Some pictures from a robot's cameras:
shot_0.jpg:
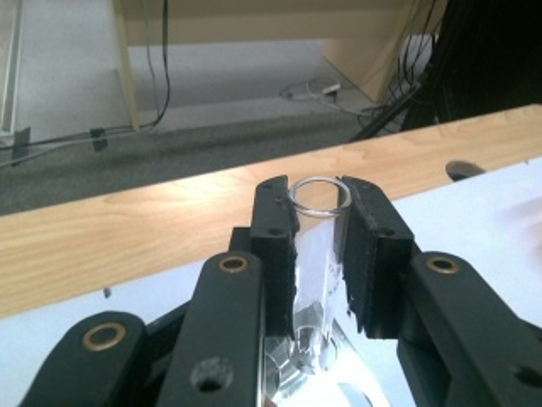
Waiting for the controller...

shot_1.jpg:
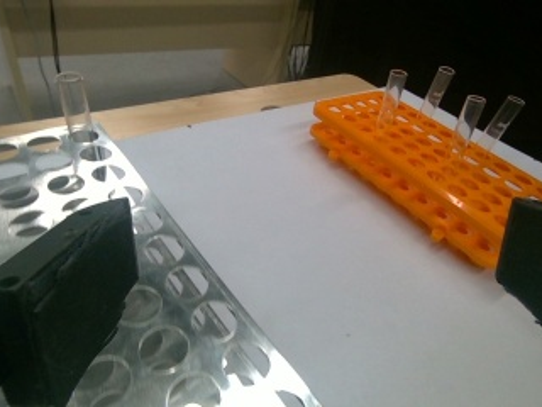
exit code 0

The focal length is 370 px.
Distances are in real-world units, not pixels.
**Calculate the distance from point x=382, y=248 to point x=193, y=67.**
7 ft

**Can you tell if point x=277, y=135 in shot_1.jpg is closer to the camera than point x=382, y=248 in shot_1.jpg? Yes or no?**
no

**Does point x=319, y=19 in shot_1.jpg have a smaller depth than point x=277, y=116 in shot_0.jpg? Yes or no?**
yes

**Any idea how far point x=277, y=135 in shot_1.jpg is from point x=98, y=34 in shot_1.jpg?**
4 ft

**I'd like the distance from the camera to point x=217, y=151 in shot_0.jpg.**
5 ft

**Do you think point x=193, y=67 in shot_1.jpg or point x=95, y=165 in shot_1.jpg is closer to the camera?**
point x=95, y=165 in shot_1.jpg

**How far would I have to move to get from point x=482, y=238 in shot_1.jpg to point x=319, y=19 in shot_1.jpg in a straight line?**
4 ft

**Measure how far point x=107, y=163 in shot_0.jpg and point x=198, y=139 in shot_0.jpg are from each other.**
1 ft

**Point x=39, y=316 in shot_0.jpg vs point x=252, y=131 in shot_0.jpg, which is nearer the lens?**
point x=39, y=316 in shot_0.jpg

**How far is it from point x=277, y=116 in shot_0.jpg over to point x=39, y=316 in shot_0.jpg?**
5 ft

